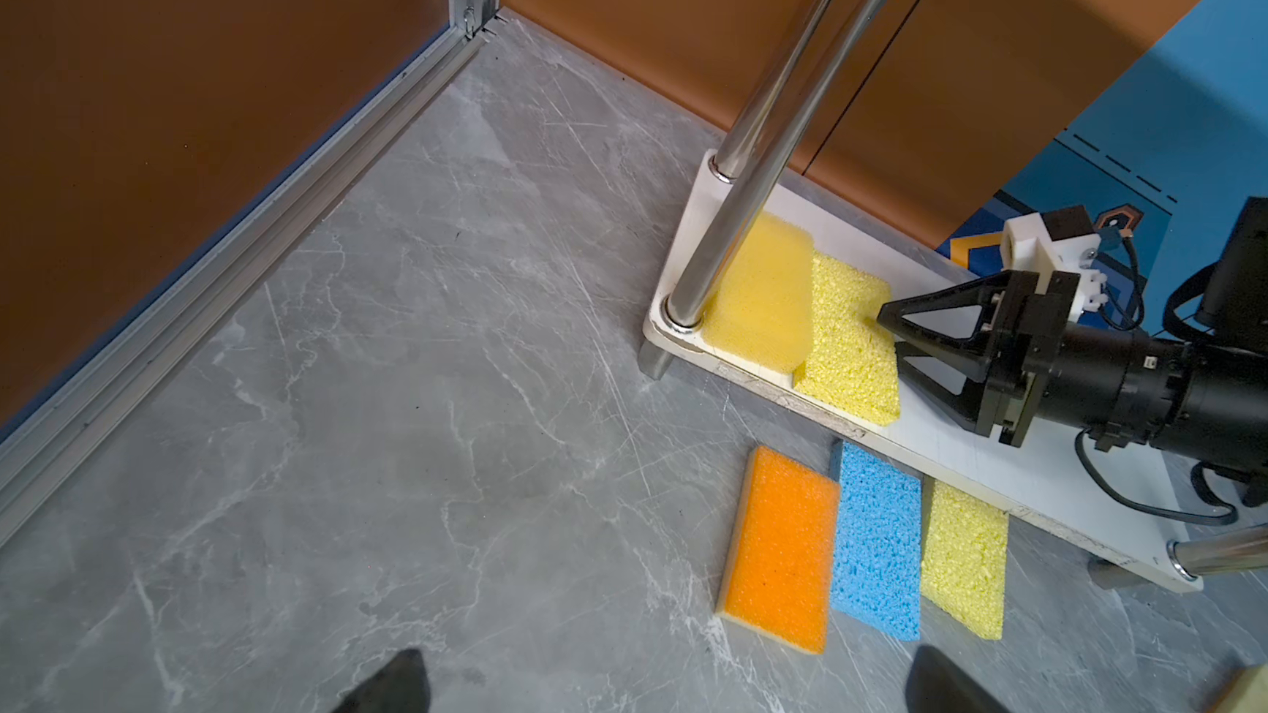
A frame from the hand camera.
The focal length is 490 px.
(1) Give an estimate of the overall length of the orange foam sponge @ (773, 597). Answer in inches. Just the number.
Solution: 4.5
(2) how far is it the orange foam sponge @ (773, 597) to the thick yellow sponge @ (758, 307)
Answer in inches. Just the number.
Solution: 6.9
